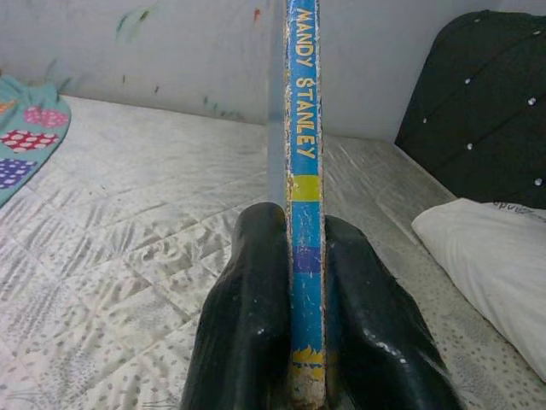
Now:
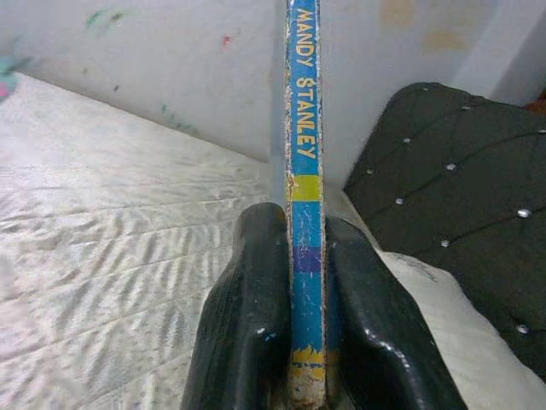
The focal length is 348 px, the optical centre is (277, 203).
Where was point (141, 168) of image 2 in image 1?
[215, 167]
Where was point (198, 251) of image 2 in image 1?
hidden
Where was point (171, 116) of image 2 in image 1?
[214, 106]
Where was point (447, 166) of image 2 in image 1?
[528, 102]
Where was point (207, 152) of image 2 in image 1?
[261, 135]
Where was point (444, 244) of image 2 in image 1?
[538, 183]
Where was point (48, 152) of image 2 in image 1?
[131, 171]
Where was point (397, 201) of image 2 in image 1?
[469, 146]
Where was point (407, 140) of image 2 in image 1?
[467, 80]
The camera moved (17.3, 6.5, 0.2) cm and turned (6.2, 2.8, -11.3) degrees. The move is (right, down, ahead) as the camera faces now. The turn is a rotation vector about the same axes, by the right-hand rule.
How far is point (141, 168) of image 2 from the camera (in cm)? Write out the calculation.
Match in image 1: (215, 167)
Lens distortion: small
Without the rotation = (215, 167) rotated by (-6.2, -2.8, 11.3) degrees = (203, 191)
Shift in x = 203 - 141 = 62 px
Pixels from centre = 203 - 277 = -74 px
Depth = (focal length * move right - pixels from centre * move ahead) / shift = (348 * 17.3 - (-74) * 0.2) / 62 = (6020.4 - (-14.8)) / 62 = 6035.2 / 62 = 97.3 cm
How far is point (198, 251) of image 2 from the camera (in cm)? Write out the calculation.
Match in image 1: hidden, so can't triangulate
Depth: about 75.1 cm
